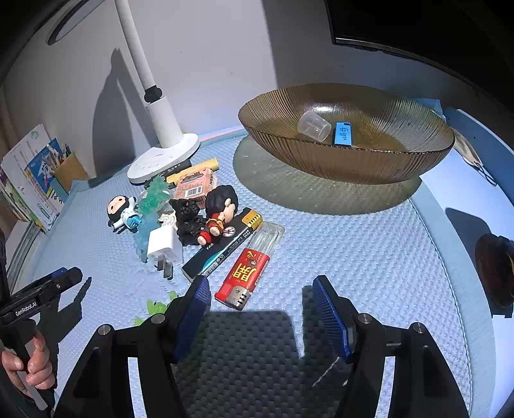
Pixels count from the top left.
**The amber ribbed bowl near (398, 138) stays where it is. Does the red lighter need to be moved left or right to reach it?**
right

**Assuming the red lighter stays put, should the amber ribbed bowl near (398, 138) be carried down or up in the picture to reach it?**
down

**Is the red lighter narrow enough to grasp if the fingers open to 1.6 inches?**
yes

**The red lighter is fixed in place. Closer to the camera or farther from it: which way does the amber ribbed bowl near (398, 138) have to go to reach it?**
closer

